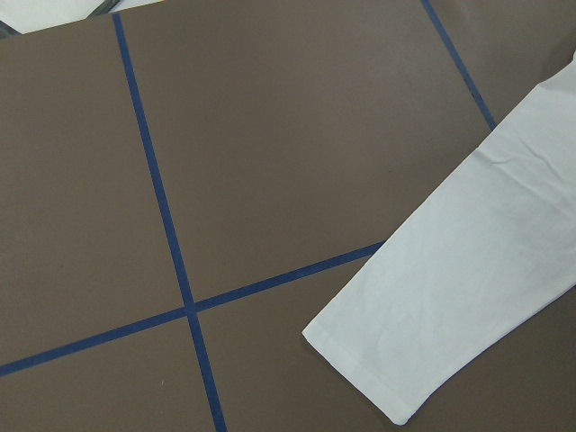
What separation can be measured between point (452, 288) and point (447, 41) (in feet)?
1.060

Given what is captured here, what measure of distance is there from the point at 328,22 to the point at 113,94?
288mm

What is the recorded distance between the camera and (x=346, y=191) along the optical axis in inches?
18.75

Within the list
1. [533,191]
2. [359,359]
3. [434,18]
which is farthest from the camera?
[434,18]

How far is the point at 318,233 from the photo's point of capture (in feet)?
1.509

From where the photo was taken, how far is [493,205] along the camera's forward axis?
1.558 feet

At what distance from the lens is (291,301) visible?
436 millimetres

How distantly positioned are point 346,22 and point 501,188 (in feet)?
0.948

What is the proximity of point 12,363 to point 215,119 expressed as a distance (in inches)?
13.09

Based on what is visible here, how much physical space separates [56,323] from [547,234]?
533mm

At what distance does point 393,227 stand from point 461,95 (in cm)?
19.7

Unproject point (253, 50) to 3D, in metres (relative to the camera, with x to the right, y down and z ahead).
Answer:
(-0.045, -0.213, 0.532)

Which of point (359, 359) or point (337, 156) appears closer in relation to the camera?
point (359, 359)

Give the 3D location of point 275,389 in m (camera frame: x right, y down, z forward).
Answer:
(-0.012, 0.167, 0.409)

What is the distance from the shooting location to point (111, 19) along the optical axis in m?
0.542

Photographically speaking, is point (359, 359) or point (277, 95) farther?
point (277, 95)

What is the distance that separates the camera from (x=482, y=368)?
0.420 meters

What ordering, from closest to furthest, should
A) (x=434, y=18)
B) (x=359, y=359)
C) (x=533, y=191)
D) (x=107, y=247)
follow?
(x=359, y=359), (x=107, y=247), (x=533, y=191), (x=434, y=18)

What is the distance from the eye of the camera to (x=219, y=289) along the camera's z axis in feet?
1.436

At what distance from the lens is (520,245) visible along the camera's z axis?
461 mm

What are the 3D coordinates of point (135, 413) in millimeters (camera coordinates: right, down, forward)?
(-146, 186, 398)

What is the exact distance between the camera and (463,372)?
419mm

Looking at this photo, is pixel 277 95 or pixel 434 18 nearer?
pixel 277 95
